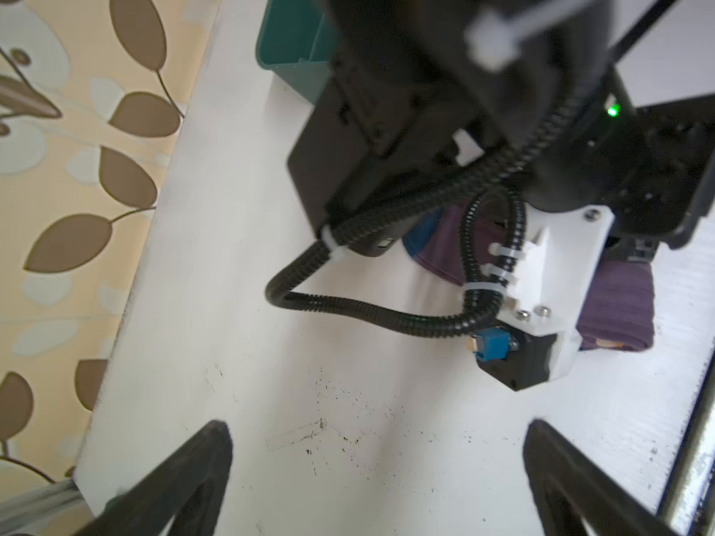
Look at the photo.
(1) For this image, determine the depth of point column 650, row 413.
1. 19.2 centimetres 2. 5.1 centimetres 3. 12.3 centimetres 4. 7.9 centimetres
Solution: 1
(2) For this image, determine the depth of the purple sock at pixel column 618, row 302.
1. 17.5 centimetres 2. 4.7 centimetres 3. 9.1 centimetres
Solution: 1
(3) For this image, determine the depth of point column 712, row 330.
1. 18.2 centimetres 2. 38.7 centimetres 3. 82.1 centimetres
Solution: 1
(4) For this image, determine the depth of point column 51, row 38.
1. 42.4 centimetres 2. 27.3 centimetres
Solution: 1
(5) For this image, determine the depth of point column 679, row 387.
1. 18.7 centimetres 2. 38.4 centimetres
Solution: 1
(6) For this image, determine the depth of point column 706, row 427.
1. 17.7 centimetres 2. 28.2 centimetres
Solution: 1
